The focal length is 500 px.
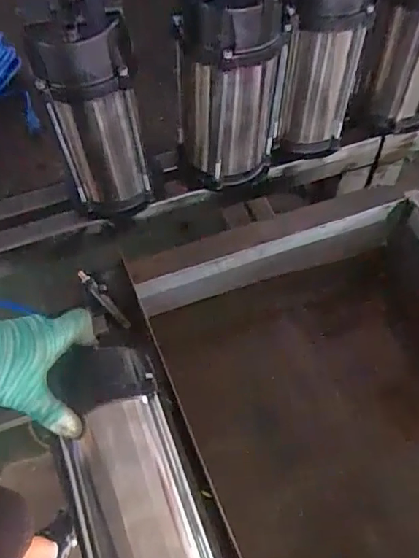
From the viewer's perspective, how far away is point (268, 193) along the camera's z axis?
0.809 metres

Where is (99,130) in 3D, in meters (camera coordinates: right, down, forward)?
(-0.132, -0.173, 0.615)

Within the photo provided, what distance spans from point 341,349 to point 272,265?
0.213 m

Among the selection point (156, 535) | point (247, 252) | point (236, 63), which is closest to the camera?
point (156, 535)

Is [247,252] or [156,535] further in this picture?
[247,252]

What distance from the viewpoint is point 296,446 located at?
83.7 cm

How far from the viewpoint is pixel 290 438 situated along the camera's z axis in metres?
0.842

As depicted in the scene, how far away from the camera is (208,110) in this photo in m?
0.684

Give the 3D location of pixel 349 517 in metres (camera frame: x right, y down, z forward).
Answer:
(0.221, 0.382, 0.776)

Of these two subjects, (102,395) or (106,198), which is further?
(106,198)

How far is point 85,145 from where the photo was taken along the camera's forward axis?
0.651m

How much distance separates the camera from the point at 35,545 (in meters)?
1.039

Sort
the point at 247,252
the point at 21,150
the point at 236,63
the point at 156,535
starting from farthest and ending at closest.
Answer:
the point at 21,150
the point at 247,252
the point at 236,63
the point at 156,535

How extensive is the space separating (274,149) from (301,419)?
1.448ft

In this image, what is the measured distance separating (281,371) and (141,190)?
1.264 ft

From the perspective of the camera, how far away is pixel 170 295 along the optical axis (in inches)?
28.57

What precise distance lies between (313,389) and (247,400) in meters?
0.115

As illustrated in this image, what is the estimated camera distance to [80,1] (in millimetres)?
612

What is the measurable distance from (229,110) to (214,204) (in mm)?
156

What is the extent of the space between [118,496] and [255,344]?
474 millimetres

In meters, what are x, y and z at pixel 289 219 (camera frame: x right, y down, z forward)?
(0.113, -0.081, 0.740)

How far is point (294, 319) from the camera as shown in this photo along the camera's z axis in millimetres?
870
